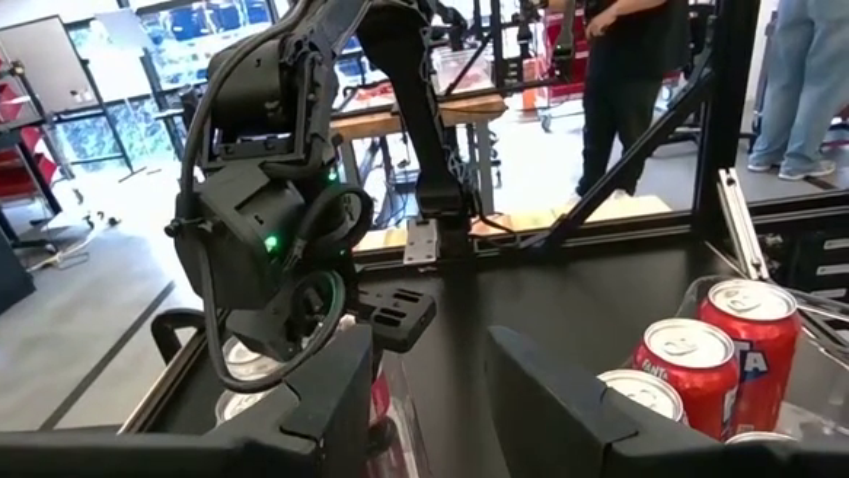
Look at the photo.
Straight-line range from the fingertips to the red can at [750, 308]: 36 cm.
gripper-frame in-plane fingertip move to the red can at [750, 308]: 26 cm right, 9 cm down.
